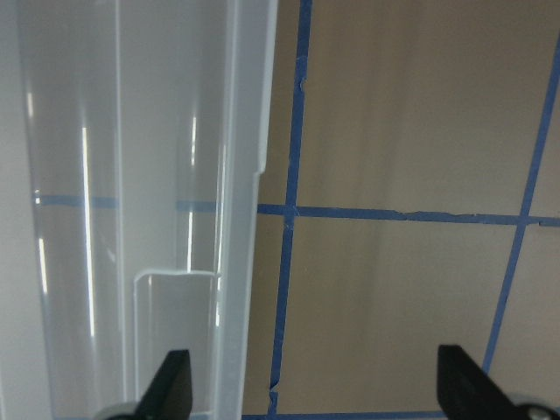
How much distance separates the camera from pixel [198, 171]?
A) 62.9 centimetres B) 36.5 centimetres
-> B
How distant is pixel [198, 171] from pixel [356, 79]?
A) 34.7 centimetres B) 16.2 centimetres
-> B
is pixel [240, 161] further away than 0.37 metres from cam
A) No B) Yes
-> A
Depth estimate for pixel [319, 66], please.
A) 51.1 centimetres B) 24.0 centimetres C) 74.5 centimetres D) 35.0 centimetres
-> D
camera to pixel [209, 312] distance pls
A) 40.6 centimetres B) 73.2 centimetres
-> A
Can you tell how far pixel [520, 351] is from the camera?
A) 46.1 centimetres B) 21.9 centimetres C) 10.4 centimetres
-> A
